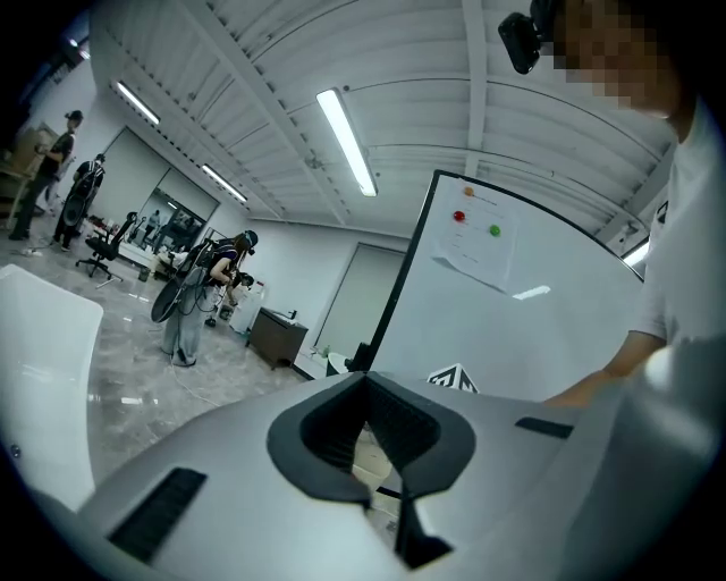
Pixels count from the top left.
Input: From where the camera stands, is the surface at (346, 246) or the surface at (483, 151) closer? Answer in a sentence.
Output: It looks like the surface at (483, 151) is nearer.
Input: How far back is the surface at (286, 252) relative to the surface at (425, 345), as seen by the camera, in inches? Tell me briefly.
Output: 128.2 inches behind.
Input: How far is the surface at (398, 360) from where the picture was taken, in inches? Answer in a sentence.
Output: It's about 13.9 inches away.
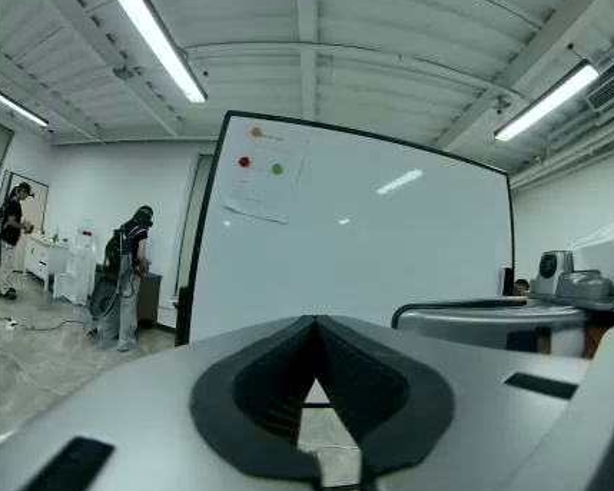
Input: From where the camera stands, is the surface at (115, 209) or the surface at (242, 67) closer? Answer in a sentence.
Output: It looks like the surface at (242, 67) is nearer.
Input: How far back is the surface at (113, 159) relative to the surface at (132, 229), as seen by the camera, in inches? Tell me briefly.
Output: 32.4 inches behind.
Input: How far is the surface at (274, 226) from where the picture was taken, in inches? Answer in a sentence.
Output: It's about 24.7 inches away.
